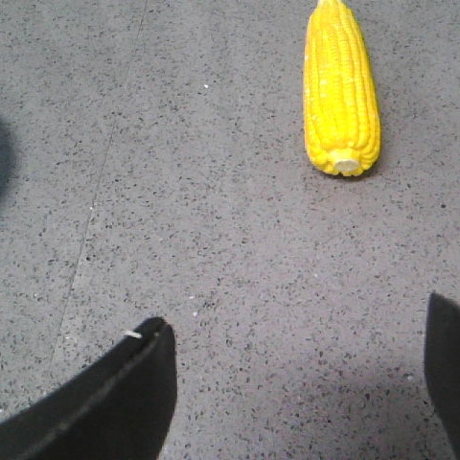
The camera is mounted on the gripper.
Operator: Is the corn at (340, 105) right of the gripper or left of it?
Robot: Right
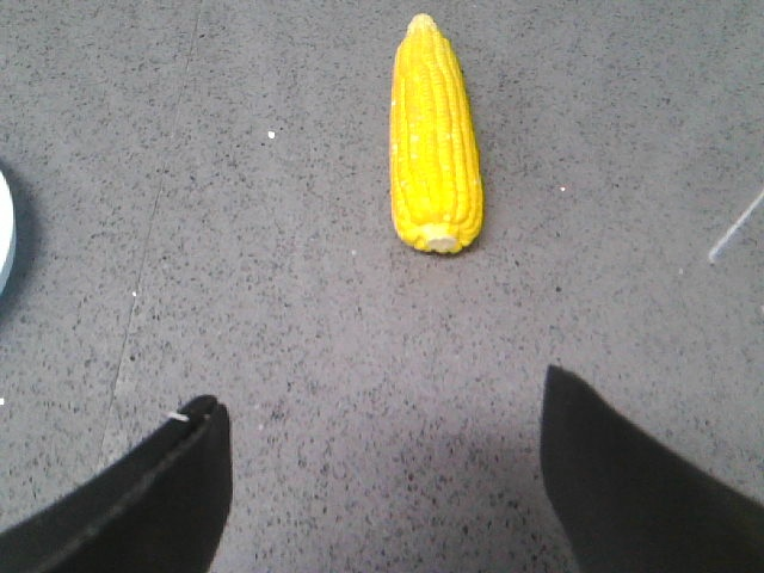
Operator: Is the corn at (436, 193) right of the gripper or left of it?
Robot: Right
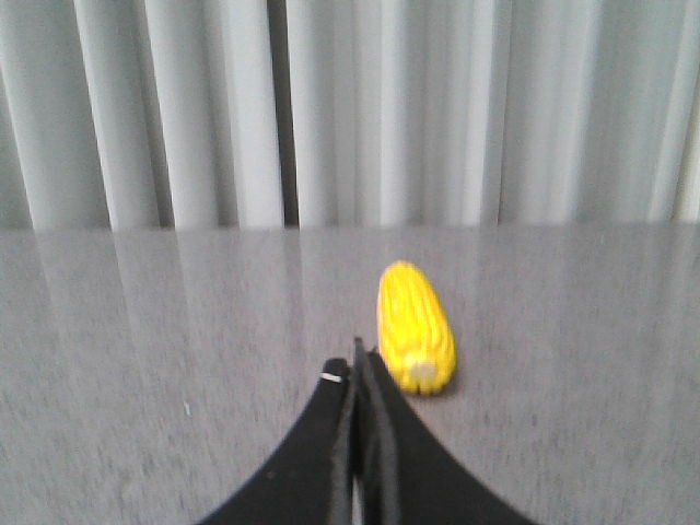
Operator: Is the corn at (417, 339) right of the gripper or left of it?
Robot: Right
